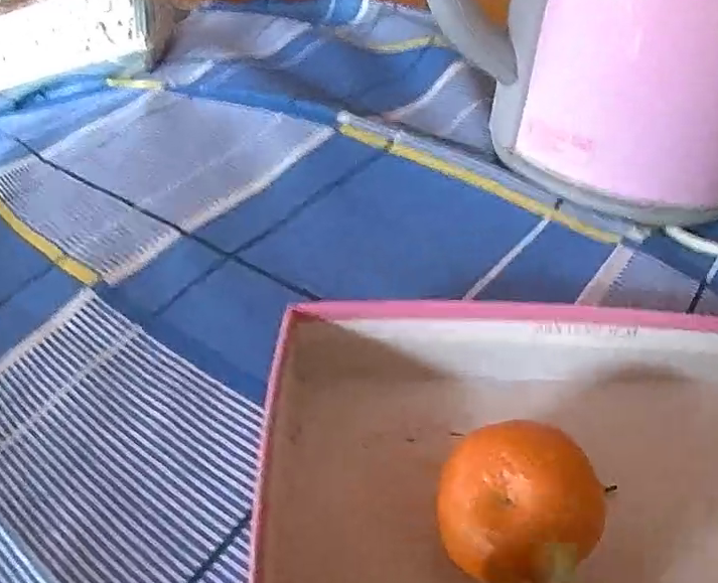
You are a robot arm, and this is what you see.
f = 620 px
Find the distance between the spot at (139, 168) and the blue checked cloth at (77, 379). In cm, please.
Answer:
~15.4 cm.
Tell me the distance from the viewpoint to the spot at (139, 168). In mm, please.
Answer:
~321 mm.
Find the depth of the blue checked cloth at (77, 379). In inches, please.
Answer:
~8.0 in.
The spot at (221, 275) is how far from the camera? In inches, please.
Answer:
~9.6 in.
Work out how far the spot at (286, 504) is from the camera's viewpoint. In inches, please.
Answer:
~5.7 in.
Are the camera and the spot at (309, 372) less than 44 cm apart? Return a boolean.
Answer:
True
